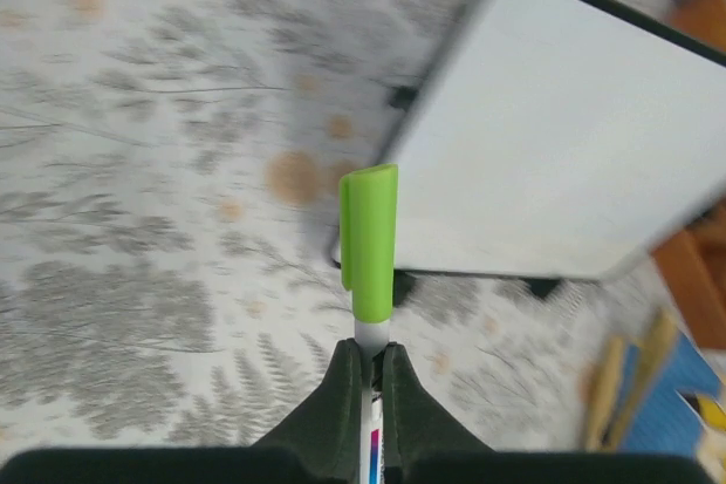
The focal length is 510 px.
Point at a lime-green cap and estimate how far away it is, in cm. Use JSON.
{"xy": [369, 186], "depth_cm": 11.9}
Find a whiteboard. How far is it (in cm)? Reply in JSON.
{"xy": [583, 129], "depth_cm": 28.9}
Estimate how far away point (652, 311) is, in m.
0.575
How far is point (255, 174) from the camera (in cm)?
34.0
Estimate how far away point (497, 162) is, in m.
0.294
